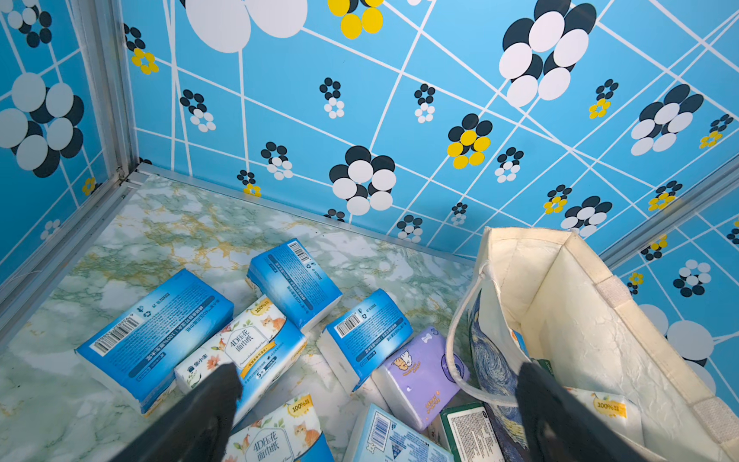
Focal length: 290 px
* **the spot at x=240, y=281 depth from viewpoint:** 51.0 cm
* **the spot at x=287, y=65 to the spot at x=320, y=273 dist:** 33.9 cm
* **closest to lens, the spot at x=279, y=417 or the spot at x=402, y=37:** the spot at x=279, y=417
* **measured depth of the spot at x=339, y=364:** 45.5 cm
